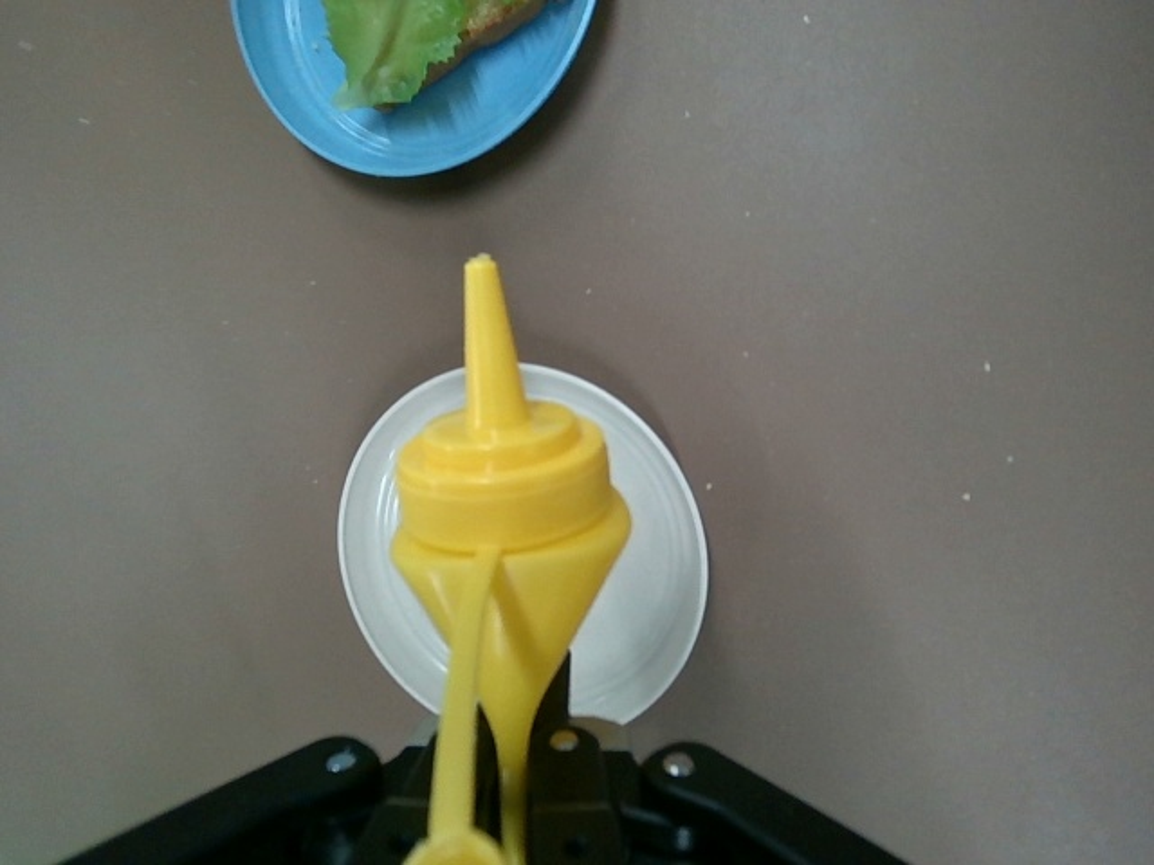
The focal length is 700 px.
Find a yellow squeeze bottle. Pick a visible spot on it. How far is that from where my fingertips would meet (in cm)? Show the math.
Where the fingertips would meet: pixel (535, 689), depth ~ 16.4 cm
Yellow squeeze bottle: pixel (511, 536), depth ~ 11.8 cm
Ahead = object depth - fingertip depth = 11.8 - 16.4 = -4.6 cm
Right of the fingertips ~ -0.1 cm
Down from the fingertips ~ -4.3 cm
Total distance = sqrt(ahead**2 + right**2 + down**2) = sqrt((-4.6)**2 + (-0.1)**2 + (-4.3)**2) = 6.3 cm
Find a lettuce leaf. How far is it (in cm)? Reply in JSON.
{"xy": [386, 40], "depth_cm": 33.2}
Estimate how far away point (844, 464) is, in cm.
32.8
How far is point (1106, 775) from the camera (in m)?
0.310
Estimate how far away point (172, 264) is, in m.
0.425
